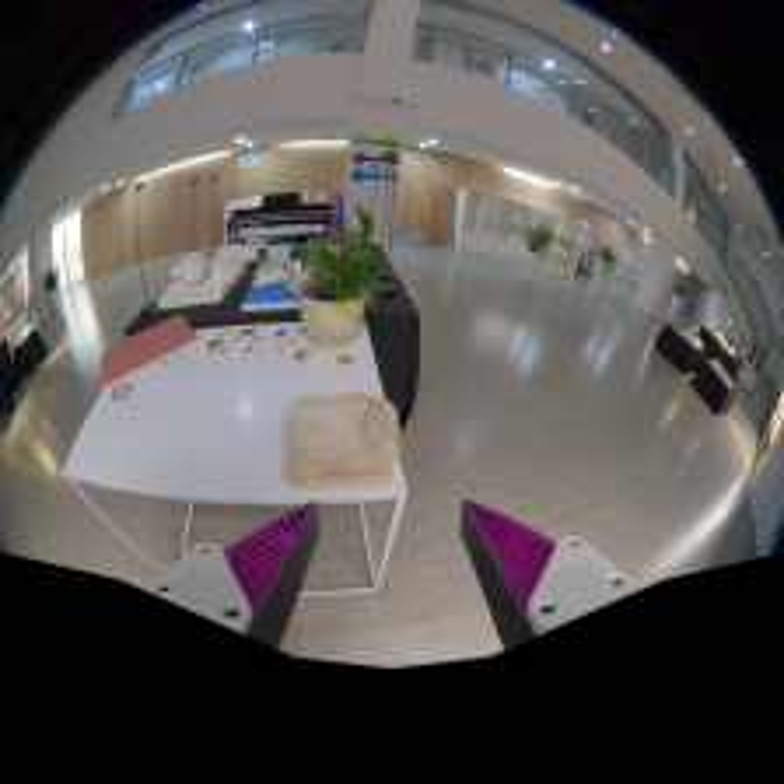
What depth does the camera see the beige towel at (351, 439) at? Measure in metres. 0.551 metres
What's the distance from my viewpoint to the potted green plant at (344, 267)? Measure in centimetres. 68.3 centimetres
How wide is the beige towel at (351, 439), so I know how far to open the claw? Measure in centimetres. 20.0 centimetres
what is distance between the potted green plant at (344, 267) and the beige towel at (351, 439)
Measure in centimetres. 40.5 centimetres
